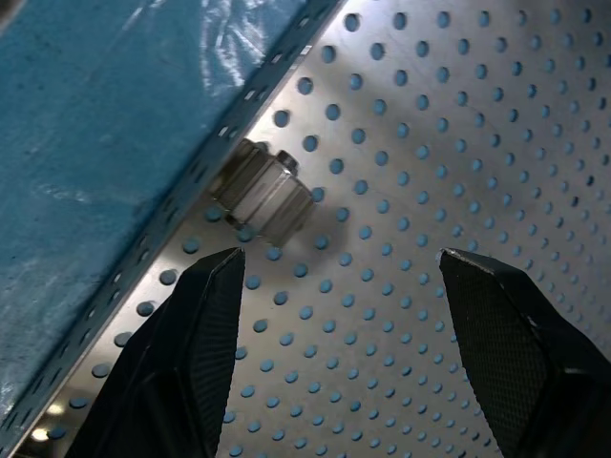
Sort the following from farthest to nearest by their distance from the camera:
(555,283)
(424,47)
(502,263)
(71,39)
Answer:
(555,283), (424,47), (71,39), (502,263)

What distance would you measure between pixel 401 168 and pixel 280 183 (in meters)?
0.078

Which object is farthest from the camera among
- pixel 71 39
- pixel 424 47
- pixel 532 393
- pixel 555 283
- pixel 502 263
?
pixel 555 283

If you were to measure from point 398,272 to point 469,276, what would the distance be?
0.329 feet

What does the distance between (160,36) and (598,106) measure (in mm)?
228

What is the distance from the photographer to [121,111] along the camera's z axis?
0.419ft

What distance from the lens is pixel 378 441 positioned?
21.2cm

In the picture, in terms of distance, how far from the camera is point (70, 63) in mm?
118

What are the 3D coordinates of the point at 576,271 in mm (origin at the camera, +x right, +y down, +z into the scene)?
(178, 28, 234)

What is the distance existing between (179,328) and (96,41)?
10.3 cm

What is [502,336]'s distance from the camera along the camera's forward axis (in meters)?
0.074

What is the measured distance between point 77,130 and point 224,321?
3.47 inches

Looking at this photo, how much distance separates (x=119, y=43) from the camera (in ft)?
0.399

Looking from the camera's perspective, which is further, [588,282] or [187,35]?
[588,282]

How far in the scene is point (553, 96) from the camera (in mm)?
192

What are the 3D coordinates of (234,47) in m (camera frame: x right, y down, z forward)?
(-0.022, -0.065, 0.135)

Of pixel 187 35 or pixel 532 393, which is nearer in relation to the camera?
pixel 532 393

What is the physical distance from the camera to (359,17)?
14.7 cm

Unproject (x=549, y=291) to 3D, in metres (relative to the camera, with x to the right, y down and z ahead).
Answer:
(0.159, 0.040, 0.232)

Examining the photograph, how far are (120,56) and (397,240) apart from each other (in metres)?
0.137

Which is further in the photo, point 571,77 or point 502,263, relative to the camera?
point 571,77

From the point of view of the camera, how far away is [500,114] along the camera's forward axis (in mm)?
182

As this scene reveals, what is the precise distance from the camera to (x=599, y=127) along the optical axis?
210mm
